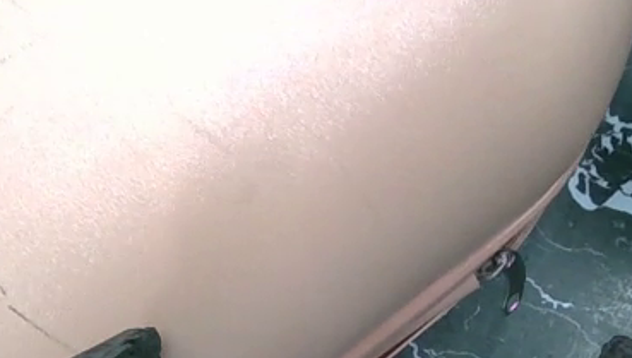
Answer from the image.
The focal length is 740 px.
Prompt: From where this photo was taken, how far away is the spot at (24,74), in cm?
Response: 15.3

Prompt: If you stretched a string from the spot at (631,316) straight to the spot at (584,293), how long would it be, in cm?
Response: 2.6

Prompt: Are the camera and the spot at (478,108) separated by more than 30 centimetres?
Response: No.

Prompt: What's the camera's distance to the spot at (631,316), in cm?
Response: 35.3

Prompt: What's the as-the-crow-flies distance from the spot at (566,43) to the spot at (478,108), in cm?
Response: 2.5

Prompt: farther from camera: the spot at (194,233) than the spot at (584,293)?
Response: No.

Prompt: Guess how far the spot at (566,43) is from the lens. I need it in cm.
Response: 16.3

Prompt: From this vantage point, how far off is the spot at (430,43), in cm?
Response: 15.6

